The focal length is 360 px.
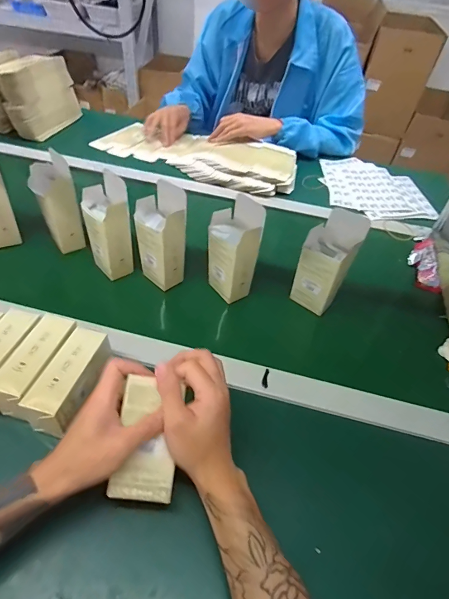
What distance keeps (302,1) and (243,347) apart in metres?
0.83

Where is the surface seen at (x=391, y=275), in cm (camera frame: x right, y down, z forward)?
(30.5, -4.4, 66.1)

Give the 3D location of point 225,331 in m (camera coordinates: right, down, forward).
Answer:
(0.001, 0.057, 0.655)

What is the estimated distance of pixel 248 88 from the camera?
102.6 cm

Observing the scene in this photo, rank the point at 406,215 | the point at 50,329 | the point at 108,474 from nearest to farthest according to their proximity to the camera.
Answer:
the point at 108,474, the point at 50,329, the point at 406,215

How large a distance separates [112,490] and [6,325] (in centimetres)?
23.4

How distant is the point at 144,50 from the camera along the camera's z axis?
208.8 centimetres

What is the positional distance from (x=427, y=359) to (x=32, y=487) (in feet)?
1.66

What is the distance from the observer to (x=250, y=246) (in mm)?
499

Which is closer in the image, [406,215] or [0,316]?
[0,316]

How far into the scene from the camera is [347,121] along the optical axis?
0.93m

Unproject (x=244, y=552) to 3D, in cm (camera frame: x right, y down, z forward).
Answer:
(1.6, 20.4, 29.5)

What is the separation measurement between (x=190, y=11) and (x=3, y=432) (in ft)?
8.49

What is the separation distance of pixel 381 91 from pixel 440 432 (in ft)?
6.33

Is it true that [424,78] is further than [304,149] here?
Yes

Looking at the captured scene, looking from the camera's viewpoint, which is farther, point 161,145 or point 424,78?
point 424,78

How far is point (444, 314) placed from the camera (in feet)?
1.91

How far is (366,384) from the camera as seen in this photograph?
0.55 m

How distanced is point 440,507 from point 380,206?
22.82 inches

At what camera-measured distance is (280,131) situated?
0.88 meters

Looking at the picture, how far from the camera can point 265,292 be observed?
62.8 cm

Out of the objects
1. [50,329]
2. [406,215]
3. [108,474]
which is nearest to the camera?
[108,474]

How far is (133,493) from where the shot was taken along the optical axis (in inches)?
13.11
